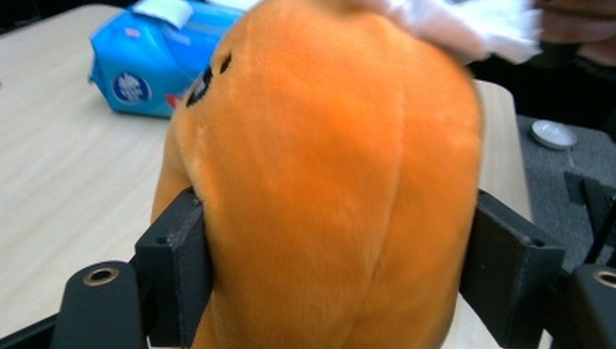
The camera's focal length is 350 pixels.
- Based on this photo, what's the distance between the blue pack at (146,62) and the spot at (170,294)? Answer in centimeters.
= 27
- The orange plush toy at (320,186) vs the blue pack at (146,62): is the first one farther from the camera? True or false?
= false
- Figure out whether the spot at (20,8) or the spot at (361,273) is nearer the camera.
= spot at (361,273)
